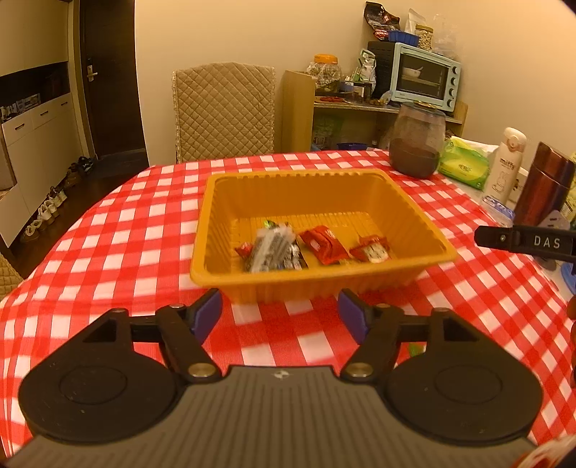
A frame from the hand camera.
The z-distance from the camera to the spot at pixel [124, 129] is 2.470 m.
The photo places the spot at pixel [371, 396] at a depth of 0.049 m.
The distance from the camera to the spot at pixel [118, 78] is 2.128 m.
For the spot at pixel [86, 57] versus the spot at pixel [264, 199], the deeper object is the spot at pixel [86, 57].
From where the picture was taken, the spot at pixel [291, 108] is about 1.166 m away.
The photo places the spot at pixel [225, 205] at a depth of 0.380 m.
